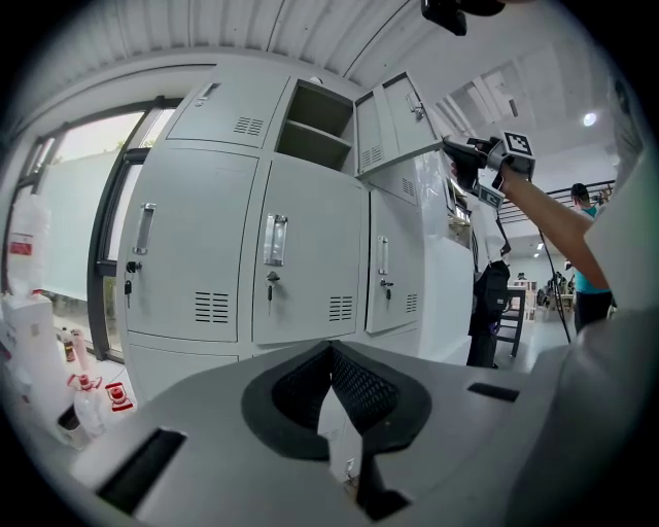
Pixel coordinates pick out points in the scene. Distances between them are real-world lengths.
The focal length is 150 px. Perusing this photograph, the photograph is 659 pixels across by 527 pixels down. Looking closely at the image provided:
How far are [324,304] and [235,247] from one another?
0.24 meters

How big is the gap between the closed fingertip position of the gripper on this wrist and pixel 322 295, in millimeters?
257

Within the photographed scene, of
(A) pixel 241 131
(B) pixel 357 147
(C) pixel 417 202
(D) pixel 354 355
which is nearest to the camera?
(D) pixel 354 355

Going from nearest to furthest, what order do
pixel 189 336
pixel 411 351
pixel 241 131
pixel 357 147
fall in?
1. pixel 189 336
2. pixel 241 131
3. pixel 357 147
4. pixel 411 351

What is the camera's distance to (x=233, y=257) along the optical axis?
28.7 cm

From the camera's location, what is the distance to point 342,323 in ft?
1.26

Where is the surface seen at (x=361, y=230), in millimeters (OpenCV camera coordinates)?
(93, -99, 426)

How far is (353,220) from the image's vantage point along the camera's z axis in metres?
0.42

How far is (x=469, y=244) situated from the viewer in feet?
3.40

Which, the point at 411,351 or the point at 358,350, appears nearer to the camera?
the point at 358,350

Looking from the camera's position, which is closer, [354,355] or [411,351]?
[354,355]

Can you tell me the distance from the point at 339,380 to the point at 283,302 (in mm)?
258

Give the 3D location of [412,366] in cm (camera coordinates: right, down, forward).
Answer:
(4.5, 5.5, 6.9)

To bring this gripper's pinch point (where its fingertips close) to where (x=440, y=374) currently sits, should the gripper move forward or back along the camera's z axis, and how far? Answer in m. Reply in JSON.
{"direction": "back", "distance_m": 0.052}

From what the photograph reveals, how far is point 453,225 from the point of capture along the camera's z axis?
128.5 cm

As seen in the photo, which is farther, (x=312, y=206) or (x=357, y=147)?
(x=357, y=147)

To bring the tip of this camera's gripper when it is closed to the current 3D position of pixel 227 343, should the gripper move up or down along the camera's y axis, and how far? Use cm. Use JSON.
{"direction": "down", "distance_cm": 10.8}

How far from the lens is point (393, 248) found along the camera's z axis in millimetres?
472

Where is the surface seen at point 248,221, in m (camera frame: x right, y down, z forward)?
(-0.170, -0.092, 0.302)

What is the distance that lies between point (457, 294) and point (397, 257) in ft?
1.45

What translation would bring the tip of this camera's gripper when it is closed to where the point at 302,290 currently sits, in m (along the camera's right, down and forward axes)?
(-0.068, 0.004, 0.235)

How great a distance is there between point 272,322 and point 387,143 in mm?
569

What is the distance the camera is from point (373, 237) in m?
0.43

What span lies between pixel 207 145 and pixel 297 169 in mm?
232

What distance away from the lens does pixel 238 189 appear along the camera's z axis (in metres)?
0.29

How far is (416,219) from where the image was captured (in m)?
0.55

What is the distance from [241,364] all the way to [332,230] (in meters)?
0.35
